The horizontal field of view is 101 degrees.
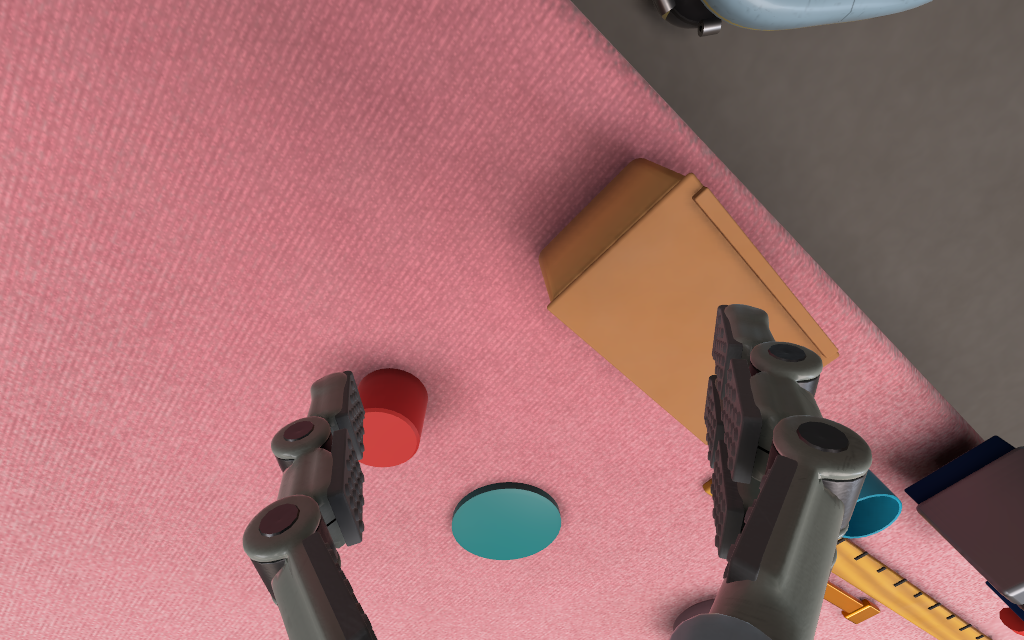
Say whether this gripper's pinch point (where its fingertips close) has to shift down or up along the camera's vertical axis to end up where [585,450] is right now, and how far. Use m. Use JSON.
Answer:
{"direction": "down", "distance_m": 0.105}

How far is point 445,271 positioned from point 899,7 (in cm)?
89.3

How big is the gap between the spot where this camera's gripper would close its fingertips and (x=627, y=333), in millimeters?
119

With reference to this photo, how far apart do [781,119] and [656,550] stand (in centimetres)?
99.5

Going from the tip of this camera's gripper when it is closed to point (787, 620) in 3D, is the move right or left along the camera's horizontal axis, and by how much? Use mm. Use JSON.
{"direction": "right", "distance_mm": 30}

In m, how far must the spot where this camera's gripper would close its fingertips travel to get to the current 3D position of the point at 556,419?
0.253

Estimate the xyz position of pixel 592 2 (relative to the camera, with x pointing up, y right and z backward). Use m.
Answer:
(0.645, 0.163, -0.860)

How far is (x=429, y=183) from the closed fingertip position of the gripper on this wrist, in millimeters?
187

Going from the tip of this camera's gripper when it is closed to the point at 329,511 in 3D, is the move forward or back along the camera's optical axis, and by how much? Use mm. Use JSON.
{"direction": "back", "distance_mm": 46}

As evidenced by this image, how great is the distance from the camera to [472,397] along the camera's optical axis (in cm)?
36.8

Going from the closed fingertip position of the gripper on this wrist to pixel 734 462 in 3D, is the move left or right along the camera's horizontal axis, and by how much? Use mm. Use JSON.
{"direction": "right", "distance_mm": 42}

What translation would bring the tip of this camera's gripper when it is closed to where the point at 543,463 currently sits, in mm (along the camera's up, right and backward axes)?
(-119, 24, -266)

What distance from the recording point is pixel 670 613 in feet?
1.808

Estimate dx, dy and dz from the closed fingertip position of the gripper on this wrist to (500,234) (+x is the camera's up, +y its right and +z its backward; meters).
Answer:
(0.081, -0.014, -0.157)

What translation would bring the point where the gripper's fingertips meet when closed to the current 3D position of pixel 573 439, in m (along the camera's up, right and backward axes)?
(-0.092, 0.051, -0.253)

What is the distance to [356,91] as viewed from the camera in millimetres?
255

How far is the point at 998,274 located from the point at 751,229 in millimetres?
1507

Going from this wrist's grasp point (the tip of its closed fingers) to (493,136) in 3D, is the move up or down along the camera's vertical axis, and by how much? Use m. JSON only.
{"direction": "up", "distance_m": 0.137}

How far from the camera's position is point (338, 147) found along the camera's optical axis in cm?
26.9

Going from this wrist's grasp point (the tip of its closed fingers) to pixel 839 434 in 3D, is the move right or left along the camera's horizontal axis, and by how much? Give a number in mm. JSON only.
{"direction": "right", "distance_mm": 53}
